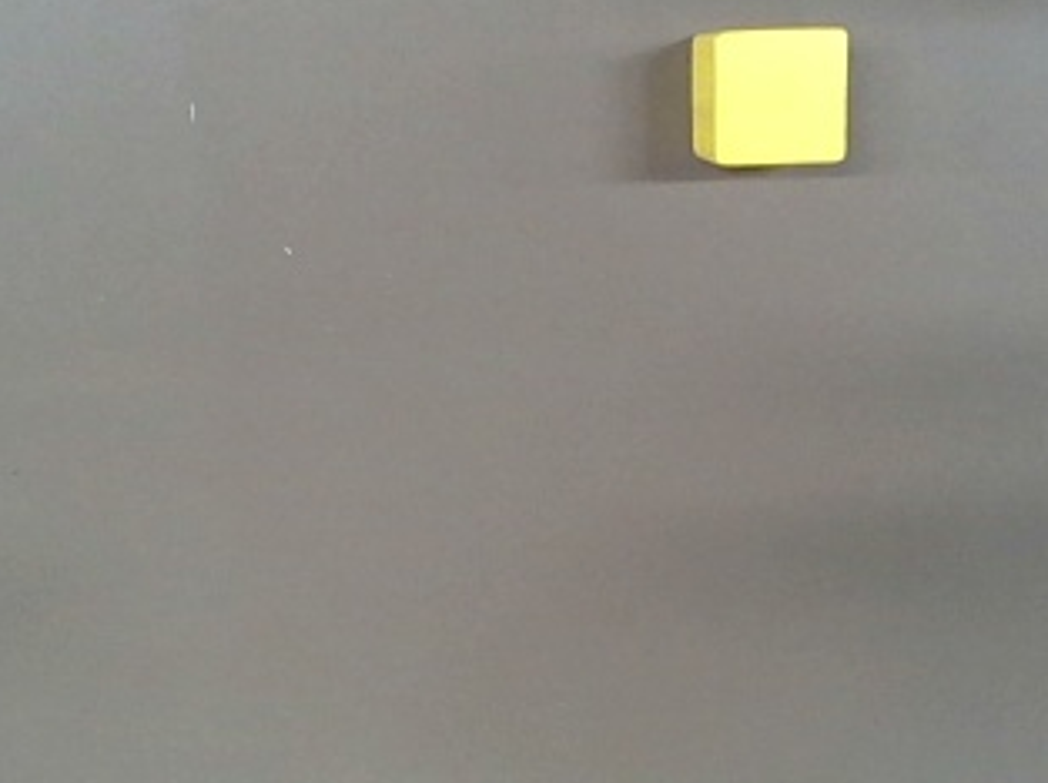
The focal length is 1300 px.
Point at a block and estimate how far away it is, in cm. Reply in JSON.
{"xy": [775, 98], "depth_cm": 47.9}
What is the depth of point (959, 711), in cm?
59.6
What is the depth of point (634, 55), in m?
0.527
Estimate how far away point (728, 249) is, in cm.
54.6
